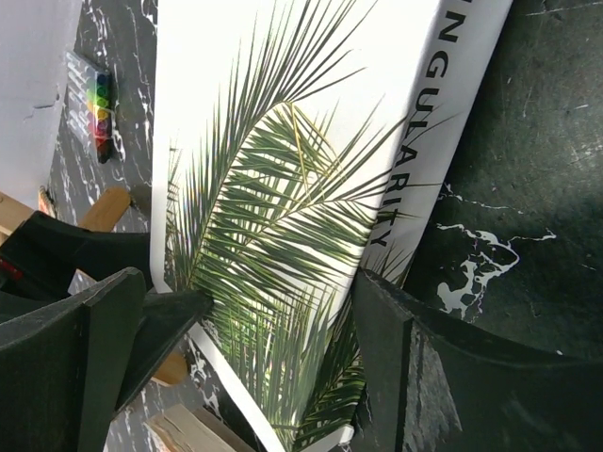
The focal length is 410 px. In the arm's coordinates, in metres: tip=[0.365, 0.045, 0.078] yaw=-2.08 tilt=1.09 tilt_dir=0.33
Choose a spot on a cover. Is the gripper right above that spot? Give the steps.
Cover: at (289, 188)
Going straight down, the gripper lands at: (296, 265)
Offset right in the picture ≈ -0.005 m
Offset up in the picture ≈ 0.031 m
Picture right, in the arm's axes = (cos(yaw), sin(yaw)) = (cos(-2.08), sin(-2.08)) = (-0.487, -0.873)
Picture up, in the arm's axes = (-sin(yaw), cos(yaw)) = (0.873, -0.487)
Move = offset right * picture right + offset up * picture up = -0.005 * (-0.487, -0.873) + 0.031 * (0.873, -0.487) = (0.029, -0.011) m
Goal = tip + move = (0.365, 0.045) + (0.029, -0.011) = (0.394, 0.034) m
Distance to move = sqrt(0.029^2 + (-0.011)^2) = 0.031 m
Lined up (within 0.02 m)? 0.031 >= 0.02, so no
